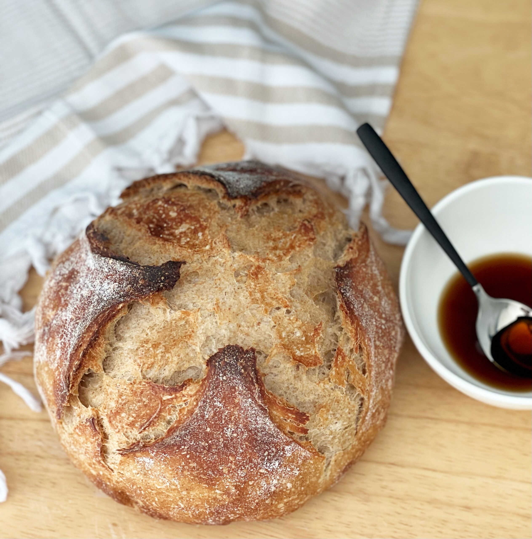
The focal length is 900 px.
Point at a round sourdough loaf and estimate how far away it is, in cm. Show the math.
Location: (218, 344)
Endpoints: (67, 452), (366, 239)
Size in the image = √((366 − 67)² + (452 − 239)²) = 367 px
Physical size ≈ 19.3 cm
Distance from the camera = focal length × physical size / size in the image = 900 × 19.3 / 367 = 47.3 cm
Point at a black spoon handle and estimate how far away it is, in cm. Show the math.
Location: (410, 194)
Endpoints: (361, 125), (474, 285)
Size in the image = √((474 − 361)² + (285 − 125)²) = 196 px
Physical size ≈ 11.2 cm
Distance from the camera = focal length × physical size / size in the image = 900 × 11.2 / 196 = 51.4 cm
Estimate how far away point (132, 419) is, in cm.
46.2
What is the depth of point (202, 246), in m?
0.48
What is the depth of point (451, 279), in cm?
55.8
